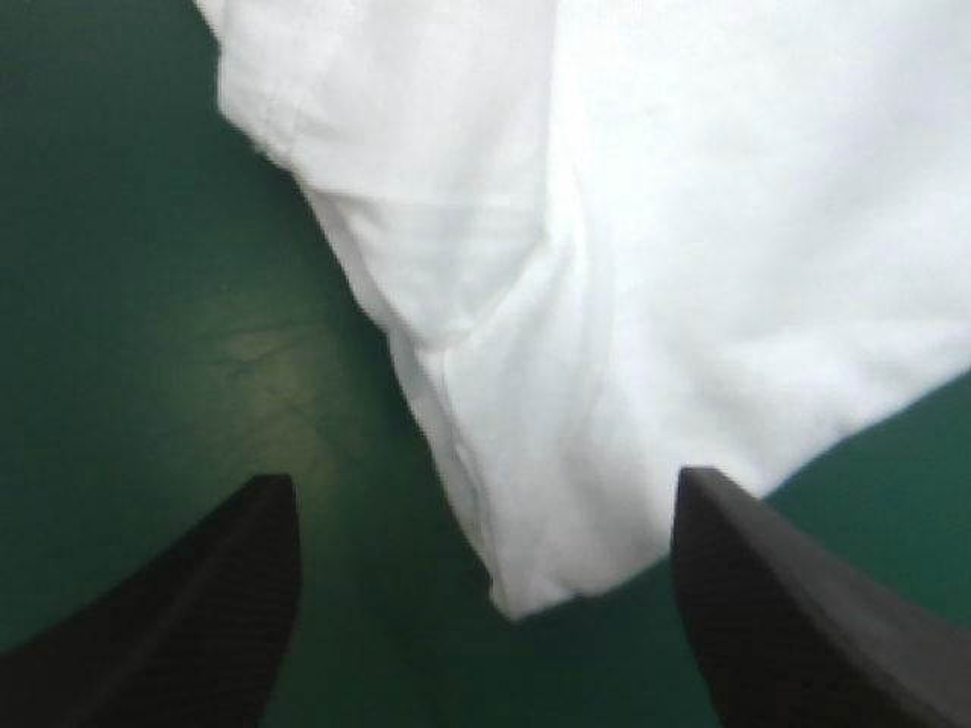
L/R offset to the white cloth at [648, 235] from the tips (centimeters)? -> right 3.1 cm
